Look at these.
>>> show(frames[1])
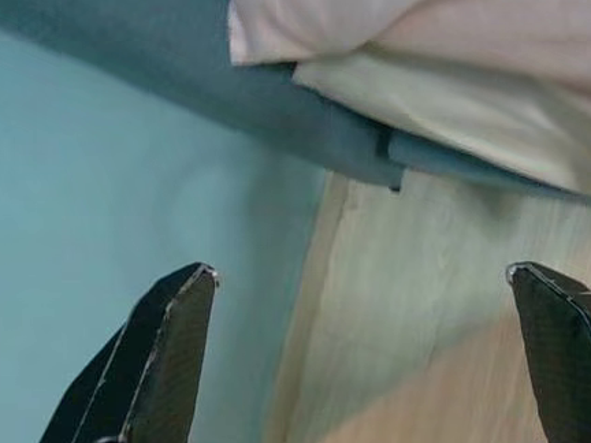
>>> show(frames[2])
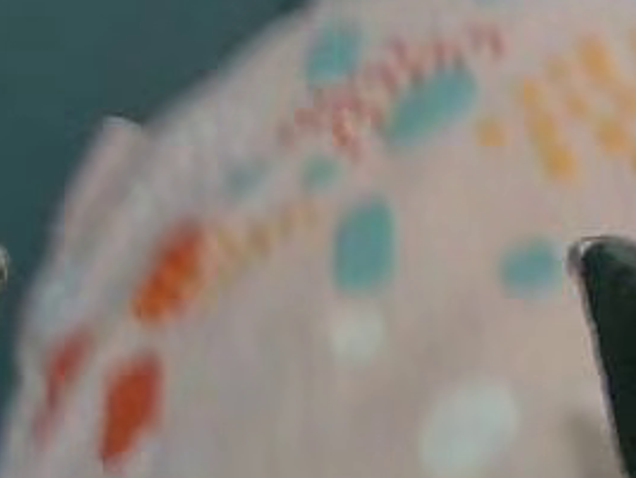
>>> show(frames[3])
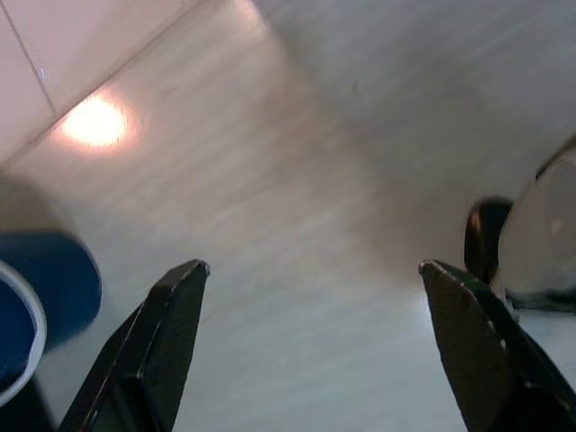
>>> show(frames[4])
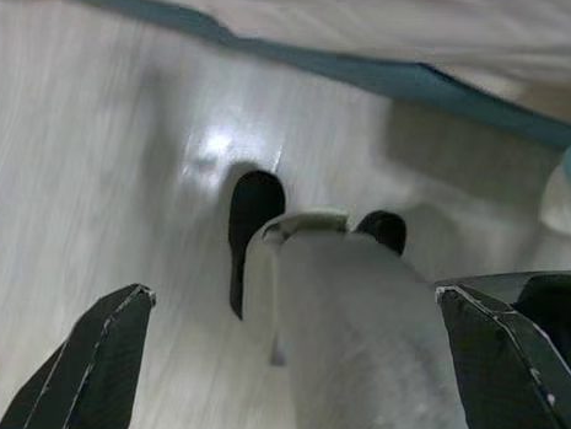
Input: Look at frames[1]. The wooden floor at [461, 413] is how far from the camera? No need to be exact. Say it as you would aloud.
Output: seventy-four centimetres
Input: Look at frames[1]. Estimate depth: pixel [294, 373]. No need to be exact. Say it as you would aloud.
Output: eighty-seven centimetres
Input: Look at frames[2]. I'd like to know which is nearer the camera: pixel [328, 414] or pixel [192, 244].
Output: pixel [328, 414]
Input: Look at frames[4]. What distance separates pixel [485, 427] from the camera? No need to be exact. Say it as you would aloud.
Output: nine centimetres
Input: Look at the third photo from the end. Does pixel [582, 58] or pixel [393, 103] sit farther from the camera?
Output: pixel [393, 103]
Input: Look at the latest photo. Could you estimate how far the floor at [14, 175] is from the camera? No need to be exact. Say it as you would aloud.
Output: fifty-eight centimetres
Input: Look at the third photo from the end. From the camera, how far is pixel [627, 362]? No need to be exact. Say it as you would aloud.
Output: ten centimetres
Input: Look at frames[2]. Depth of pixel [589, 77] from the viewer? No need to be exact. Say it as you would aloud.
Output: twenty-six centimetres
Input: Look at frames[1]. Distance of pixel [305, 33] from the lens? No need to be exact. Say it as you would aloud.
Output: thirty-four centimetres
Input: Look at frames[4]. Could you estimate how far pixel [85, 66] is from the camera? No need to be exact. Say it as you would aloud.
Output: fifty-eight centimetres
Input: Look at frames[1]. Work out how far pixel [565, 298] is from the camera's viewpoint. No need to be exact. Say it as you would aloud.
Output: nine centimetres
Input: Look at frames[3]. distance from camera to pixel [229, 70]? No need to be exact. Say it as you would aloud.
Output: sixty centimetres
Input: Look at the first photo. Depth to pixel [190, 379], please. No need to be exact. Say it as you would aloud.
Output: ten centimetres
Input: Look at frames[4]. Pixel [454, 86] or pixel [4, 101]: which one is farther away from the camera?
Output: pixel [4, 101]
